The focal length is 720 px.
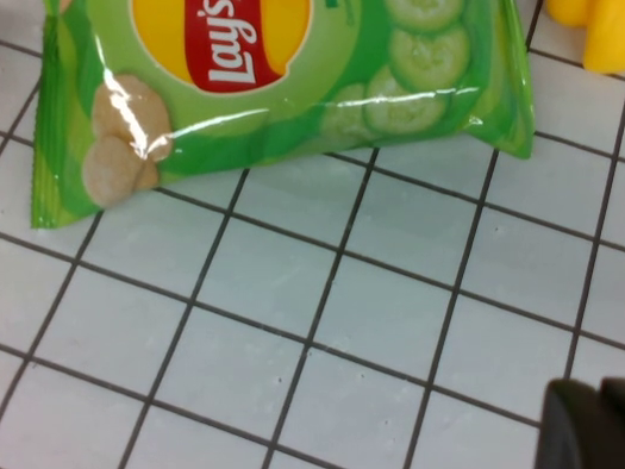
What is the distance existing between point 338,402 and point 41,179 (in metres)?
0.143

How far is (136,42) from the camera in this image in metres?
0.257

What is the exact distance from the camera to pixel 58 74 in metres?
0.278

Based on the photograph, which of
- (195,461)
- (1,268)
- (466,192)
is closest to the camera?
(195,461)

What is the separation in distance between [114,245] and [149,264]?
0.053 feet

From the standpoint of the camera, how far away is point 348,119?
0.267 metres

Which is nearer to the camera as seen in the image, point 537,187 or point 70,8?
point 70,8

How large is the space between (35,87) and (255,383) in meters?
0.158

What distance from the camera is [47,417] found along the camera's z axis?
26.2 centimetres

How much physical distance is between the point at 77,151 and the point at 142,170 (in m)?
0.026

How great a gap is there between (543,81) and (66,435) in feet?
0.802

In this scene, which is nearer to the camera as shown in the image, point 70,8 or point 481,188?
point 70,8

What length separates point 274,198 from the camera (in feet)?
0.971

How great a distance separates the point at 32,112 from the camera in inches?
11.98

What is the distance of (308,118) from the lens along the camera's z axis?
26.4 centimetres

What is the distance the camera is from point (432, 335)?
279 millimetres

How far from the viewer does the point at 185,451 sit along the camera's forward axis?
0.260 metres

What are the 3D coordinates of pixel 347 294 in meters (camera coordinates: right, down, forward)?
(0.014, 0.024, 0.283)

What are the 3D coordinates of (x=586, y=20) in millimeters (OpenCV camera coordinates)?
(119, -93, 319)

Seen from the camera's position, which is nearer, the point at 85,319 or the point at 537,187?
the point at 85,319

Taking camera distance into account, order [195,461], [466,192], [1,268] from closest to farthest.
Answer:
[195,461]
[1,268]
[466,192]

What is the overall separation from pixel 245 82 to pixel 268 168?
5.1 cm

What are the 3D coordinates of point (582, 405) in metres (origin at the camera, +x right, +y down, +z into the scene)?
(0.039, 0.024, 0.104)
